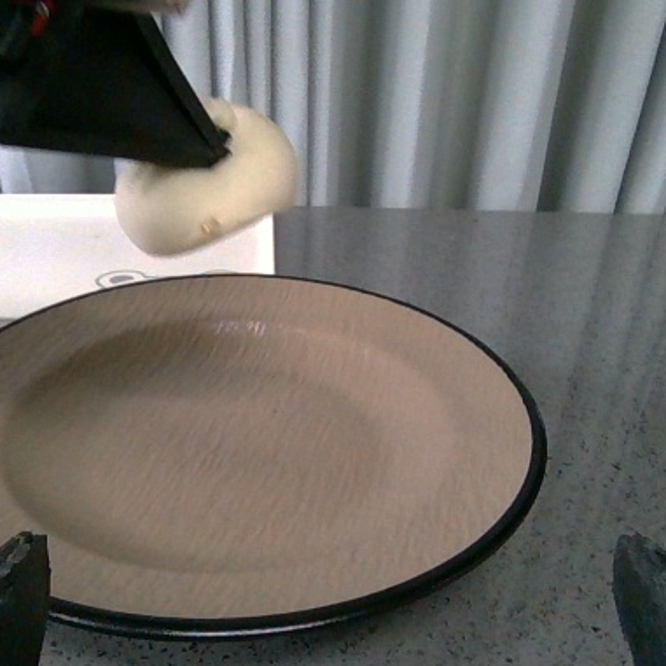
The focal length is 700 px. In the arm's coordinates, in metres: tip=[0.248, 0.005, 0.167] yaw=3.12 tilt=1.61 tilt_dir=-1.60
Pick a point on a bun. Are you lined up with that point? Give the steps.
Bun: at (215, 179)
Where the gripper would land if it went straight down: below the picture
Error right in the picture ~ -0.023 m
Error up in the picture ~ 0.174 m
Picture right, in the arm's axes = (cos(yaw), sin(yaw)) = (cos(3.12), sin(3.12)) = (-1.000, 0.022)
Picture up, in the arm's axes = (-sin(yaw), cos(yaw)) = (-0.022, -1.000)
Move = error right * picture right + error up * picture up = -0.023 * (-1.000, 0.022) + 0.174 * (-0.022, -1.000) = (0.019, -0.175) m
Goal = tip + move = (0.248, 0.005) + (0.019, -0.175) = (0.267, -0.170) m
Length of the move = sqrt(0.019**2 + (-0.175)**2) = 0.176 m
Lined up (within 0.02 m)? 0.176 >= 0.02, so no
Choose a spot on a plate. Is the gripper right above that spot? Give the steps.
Plate: at (226, 444)
Where the gripper would land if it went straight down: below the picture
Error right in the picture ~ -0.024 m
Error up in the picture ~ 0.165 m
Picture right, in the arm's axes = (cos(yaw), sin(yaw)) = (cos(3.12), sin(3.12)) = (-1.000, 0.022)
Picture up, in the arm's axes = (-sin(yaw), cos(yaw)) = (-0.022, -1.000)
Move = error right * picture right + error up * picture up = -0.024 * (-1.000, 0.022) + 0.165 * (-0.022, -1.000) = (0.020, -0.166) m
Goal = tip + move = (0.248, 0.005) + (0.020, -0.166) = (0.268, -0.161) m
Length of the move = sqrt(0.020**2 + (-0.166)**2) = 0.167 m
Lined up (within 0.02 m)? 0.167 >= 0.02, so no
